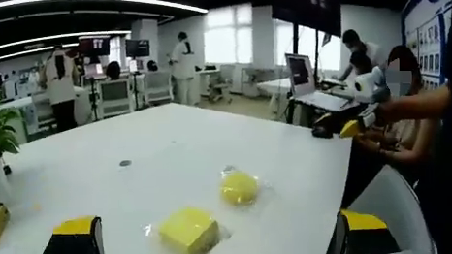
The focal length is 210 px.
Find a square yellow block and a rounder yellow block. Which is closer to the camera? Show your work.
Square yellow block: pixel (189, 232), depth ≈ 30.3 cm
Rounder yellow block: pixel (239, 187), depth ≈ 43.1 cm
Depths: 30.3 < 43.1
Answer: square yellow block
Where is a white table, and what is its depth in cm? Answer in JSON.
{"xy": [197, 151], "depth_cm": 69.3}
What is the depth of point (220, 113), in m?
1.137
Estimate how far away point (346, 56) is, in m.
3.711
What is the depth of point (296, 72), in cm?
104.8
